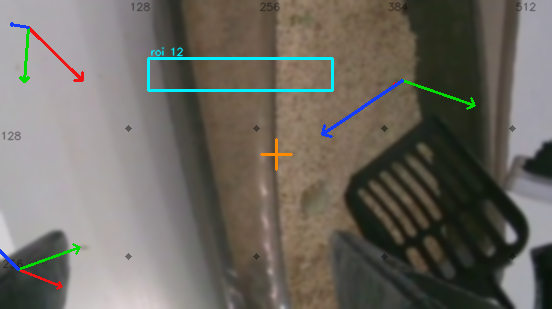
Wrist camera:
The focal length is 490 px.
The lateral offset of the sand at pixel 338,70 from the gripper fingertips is 11 cm to the right.
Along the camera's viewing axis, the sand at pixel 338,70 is 37 cm out.
